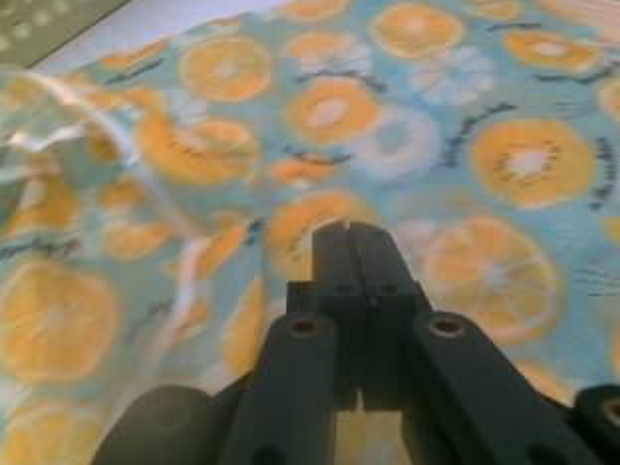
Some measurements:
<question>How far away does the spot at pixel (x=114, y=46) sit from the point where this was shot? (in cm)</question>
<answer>It's roughly 27.0 cm from the lens.</answer>
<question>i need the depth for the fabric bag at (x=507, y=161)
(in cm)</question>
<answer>Looks like 17.3 cm.</answer>
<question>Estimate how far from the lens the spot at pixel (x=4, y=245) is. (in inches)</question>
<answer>6.7 in or so.</answer>
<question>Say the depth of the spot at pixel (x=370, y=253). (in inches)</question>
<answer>Roughly 3.6 in.</answer>
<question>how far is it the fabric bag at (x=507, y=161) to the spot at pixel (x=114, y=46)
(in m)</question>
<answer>Somewhere around 0.242 m.</answer>
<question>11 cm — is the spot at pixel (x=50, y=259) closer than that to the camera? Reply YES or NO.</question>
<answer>NO</answer>
